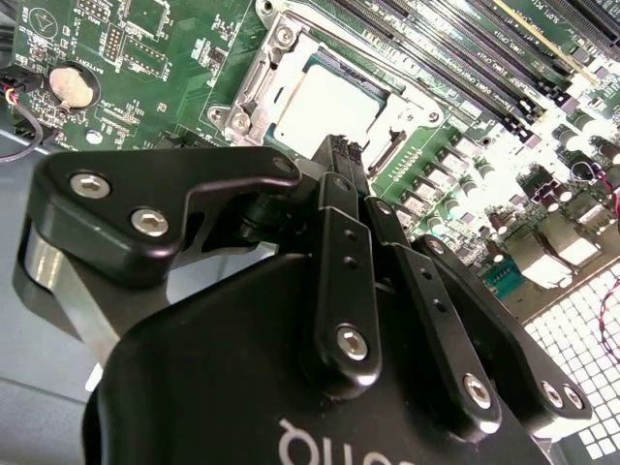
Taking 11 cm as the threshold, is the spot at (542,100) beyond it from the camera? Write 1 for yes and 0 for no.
1
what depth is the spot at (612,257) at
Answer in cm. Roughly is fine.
Around 20 cm
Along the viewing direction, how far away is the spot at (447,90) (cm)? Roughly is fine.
Around 19 cm
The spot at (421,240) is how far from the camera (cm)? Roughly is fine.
Around 13 cm
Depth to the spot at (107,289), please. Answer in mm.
Around 71 mm
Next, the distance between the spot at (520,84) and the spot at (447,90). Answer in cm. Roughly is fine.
Around 3 cm
